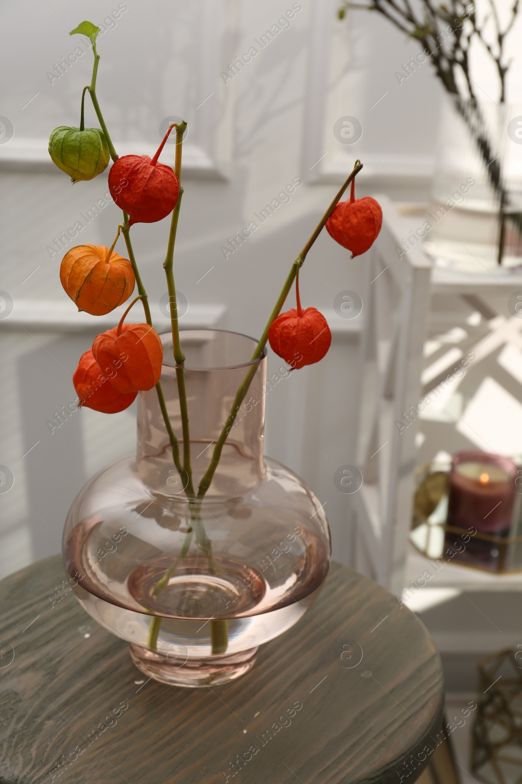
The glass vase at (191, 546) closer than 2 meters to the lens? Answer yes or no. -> Yes
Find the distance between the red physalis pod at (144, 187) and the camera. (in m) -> Around 0.636 meters
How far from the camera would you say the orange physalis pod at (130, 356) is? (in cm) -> Around 65.9 centimeters
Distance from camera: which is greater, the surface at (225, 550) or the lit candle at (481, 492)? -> The lit candle at (481, 492)
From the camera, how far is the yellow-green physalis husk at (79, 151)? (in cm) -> Around 64.1 centimeters
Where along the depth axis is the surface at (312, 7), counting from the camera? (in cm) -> Around 124.9 centimeters
